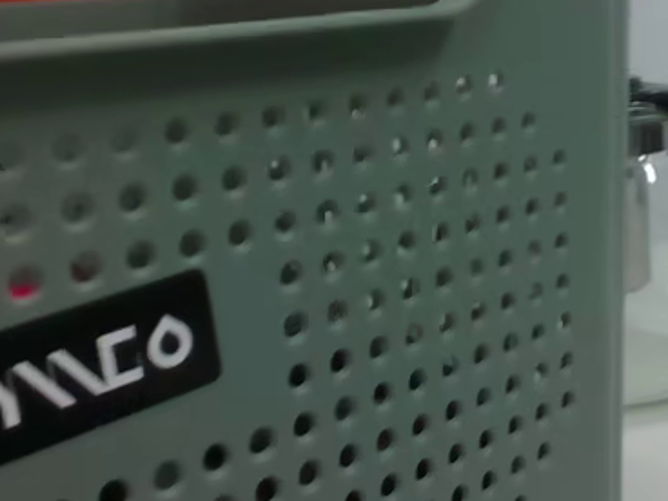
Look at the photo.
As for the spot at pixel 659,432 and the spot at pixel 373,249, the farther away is the spot at pixel 659,432.
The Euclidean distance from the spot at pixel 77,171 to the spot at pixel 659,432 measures 28.0 cm.
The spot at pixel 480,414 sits 25.5 cm from the camera.
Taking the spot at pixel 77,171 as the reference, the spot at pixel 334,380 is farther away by 4.0 cm.
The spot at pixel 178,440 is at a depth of 20.5 cm.
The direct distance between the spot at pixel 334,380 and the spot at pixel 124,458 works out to 4.7 cm.
